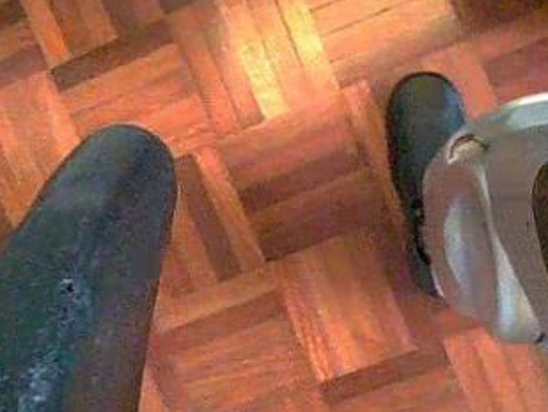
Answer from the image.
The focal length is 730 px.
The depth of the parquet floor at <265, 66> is 64.8 cm.
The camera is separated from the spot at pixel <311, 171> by 65.5 cm.
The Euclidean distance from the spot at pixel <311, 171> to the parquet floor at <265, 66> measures 10.4 cm.
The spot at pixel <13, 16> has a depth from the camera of 67.5 cm.
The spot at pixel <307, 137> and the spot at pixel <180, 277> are 18.4 cm apart.
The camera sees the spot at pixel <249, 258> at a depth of 68.5 cm.
